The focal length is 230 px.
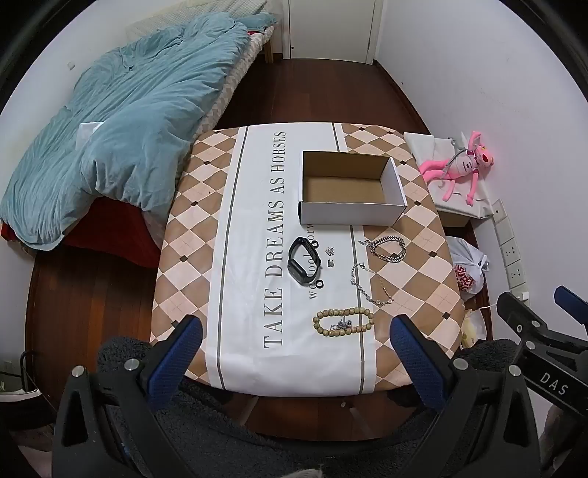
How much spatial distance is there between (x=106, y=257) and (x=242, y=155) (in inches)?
37.81

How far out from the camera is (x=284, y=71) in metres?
1.526

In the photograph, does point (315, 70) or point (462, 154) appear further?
point (315, 70)

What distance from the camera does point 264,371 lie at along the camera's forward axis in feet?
0.993

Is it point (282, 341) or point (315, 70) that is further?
point (315, 70)

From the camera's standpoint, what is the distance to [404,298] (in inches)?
13.46

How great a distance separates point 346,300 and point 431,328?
0.160m

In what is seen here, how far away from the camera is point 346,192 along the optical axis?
0.425 meters

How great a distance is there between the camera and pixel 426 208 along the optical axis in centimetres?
41.4

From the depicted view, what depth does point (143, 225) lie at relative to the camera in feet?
1.492

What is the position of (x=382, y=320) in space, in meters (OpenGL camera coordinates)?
(0.138, -0.113, -0.330)

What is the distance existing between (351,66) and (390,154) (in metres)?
1.986

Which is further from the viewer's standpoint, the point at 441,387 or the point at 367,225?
the point at 367,225

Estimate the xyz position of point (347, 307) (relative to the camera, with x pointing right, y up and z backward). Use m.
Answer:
(0.082, -0.091, -0.341)

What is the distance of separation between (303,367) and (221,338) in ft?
0.438

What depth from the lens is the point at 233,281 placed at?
358 millimetres

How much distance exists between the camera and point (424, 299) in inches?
13.08

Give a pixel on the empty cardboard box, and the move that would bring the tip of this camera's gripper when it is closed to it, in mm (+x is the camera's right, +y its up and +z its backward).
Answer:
(399, 193), offset (179, 132, -221)
